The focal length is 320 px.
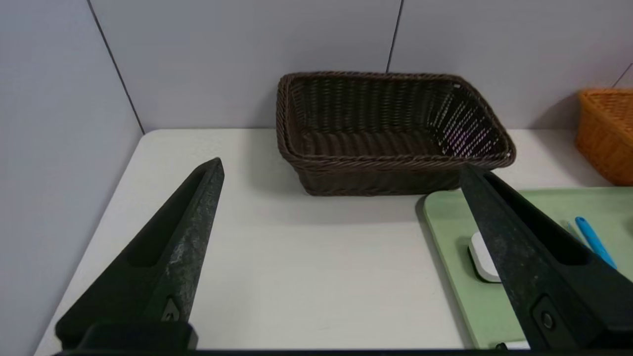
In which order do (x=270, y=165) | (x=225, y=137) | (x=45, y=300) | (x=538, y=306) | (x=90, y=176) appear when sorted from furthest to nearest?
(x=225, y=137), (x=270, y=165), (x=90, y=176), (x=45, y=300), (x=538, y=306)

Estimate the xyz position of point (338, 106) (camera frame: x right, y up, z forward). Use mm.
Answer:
(36, 118, 511)

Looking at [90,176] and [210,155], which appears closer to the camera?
[90,176]

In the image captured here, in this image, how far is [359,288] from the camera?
36.0 centimetres

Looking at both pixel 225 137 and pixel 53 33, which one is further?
pixel 225 137

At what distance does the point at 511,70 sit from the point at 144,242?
592mm

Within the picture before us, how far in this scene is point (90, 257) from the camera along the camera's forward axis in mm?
372

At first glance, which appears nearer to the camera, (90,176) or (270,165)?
(90,176)

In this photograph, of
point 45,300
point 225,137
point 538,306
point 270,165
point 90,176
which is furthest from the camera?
point 225,137

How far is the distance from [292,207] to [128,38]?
326 millimetres

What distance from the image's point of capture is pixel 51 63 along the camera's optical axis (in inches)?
13.12

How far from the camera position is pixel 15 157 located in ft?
0.94

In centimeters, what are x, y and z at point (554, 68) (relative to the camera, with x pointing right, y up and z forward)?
(38.8, 18.1, 51.3)

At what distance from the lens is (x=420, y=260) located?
1.274 feet

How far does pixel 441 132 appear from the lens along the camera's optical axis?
528 millimetres

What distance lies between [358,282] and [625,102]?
57.7cm

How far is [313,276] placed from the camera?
369 mm

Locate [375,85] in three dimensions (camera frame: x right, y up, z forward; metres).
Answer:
(0.092, 0.147, 0.492)

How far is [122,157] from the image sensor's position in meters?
0.48

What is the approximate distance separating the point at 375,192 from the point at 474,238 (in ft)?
0.45

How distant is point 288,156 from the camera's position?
1.196 ft

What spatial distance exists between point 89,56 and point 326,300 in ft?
1.37

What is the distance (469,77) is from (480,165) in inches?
8.46
